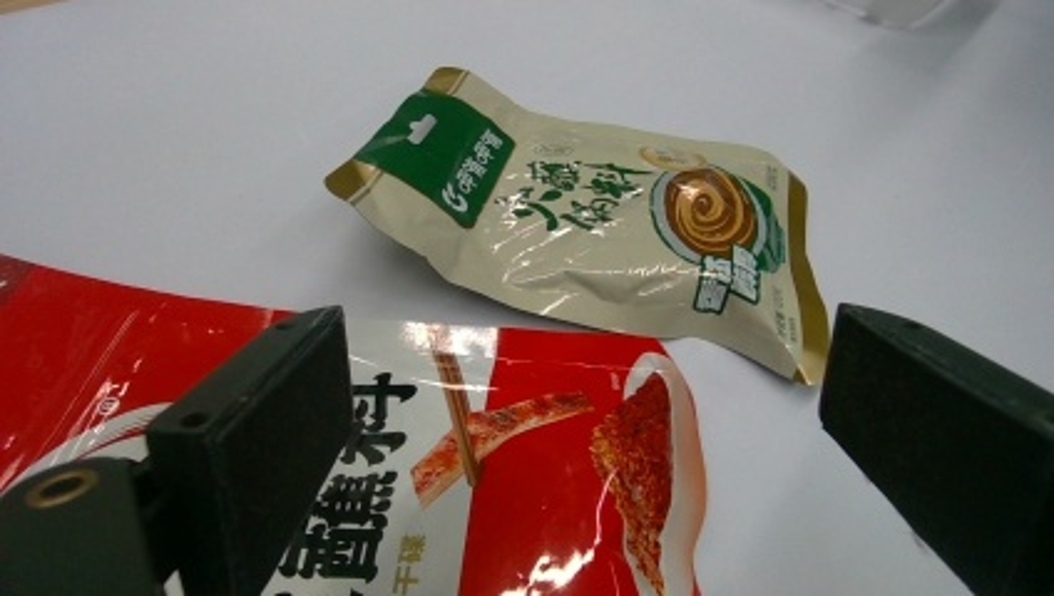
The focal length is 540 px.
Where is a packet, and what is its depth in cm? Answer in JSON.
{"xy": [620, 229], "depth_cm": 20.1}
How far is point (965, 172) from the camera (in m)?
0.27
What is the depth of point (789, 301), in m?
0.19
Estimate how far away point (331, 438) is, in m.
0.09
